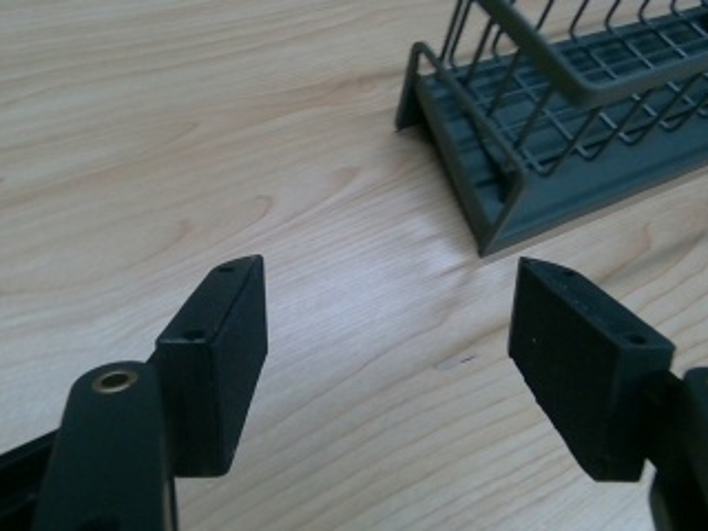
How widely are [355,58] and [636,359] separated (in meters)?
0.280

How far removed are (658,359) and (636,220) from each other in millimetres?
233

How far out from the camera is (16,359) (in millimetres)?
190

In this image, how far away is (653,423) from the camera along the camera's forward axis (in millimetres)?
72

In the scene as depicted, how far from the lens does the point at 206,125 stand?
0.263 meters

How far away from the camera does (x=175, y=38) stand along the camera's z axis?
0.295 metres

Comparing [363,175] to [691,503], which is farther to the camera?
[363,175]

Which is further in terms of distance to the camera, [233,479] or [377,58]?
[377,58]

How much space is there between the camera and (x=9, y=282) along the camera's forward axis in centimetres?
20.5

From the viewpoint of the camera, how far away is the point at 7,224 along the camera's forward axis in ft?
0.716

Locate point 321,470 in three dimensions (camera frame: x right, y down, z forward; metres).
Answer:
(-0.013, 0.080, 0.187)

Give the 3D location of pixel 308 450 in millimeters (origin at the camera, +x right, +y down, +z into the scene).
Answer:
(-18, 73, 190)

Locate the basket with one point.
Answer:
(594, 122)

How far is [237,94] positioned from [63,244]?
12.8 cm

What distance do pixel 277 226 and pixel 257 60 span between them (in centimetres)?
12.3

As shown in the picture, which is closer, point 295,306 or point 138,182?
point 295,306

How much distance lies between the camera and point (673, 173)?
0.278 meters

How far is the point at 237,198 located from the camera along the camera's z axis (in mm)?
243
